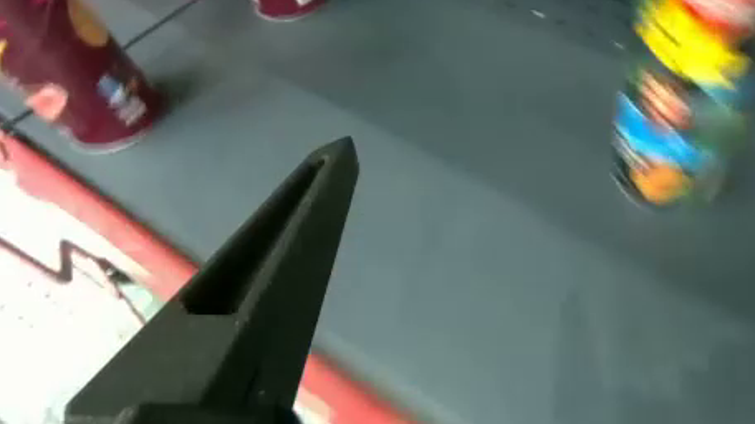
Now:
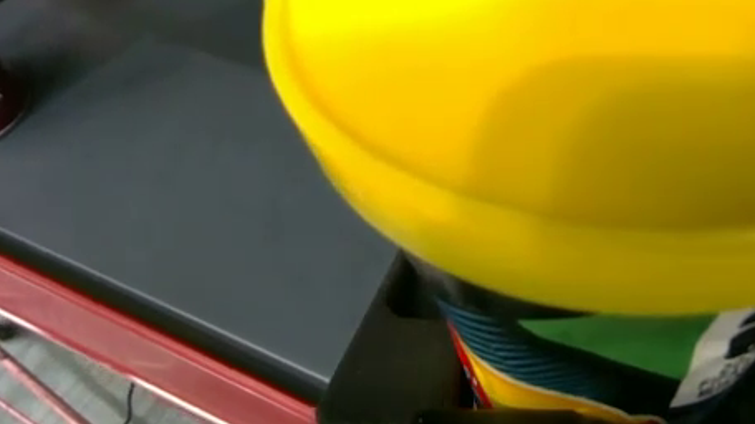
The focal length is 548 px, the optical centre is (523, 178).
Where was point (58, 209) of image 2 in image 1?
[174, 196]
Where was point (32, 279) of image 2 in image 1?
[152, 245]
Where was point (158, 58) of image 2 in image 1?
[255, 84]
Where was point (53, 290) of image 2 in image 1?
[165, 255]
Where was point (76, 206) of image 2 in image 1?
[186, 195]
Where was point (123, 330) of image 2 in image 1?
hidden
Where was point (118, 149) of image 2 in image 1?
[219, 155]
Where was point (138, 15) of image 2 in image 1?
[246, 48]
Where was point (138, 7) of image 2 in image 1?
[246, 41]
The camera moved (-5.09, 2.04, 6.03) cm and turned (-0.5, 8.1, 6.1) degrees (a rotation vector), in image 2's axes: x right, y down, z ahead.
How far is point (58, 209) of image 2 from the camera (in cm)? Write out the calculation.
Match in image 1: (174, 196)
Lens distortion: small
Corrected for the turn = (174, 196) rotated by (0.5, -8.1, -6.1) degrees = (58, 238)
Disparity in y = 238 - 209 = 29 px
Pixels from centre = 238 - 178 = 60 px
Depth = (focal length * move down - pixels from centre * move ahead) / disparity = (548 * 2.04 - 60 * 6.03) / 29 = (1117.92 - 361.8) / 29 = 756.12 / 29 = 26.1 cm
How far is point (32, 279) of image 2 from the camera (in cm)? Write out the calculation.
Match in image 1: (152, 245)
Lens distortion: small
Corrected for the turn = (152, 245) rotated by (0.5, -8.1, -6.1) degrees = (38, 296)
Disparity in y = 296 - 279 = 17 px
Pixels from centre = 296 - 178 = 118 px
Depth = (focal length * move down - pixels from centre * move ahead) / disparity = (548 * 2.04 - 118 * 6.03) / 17 = (1117.92 - 711.54) / 17 = 406.38 / 17 = 23.9 cm
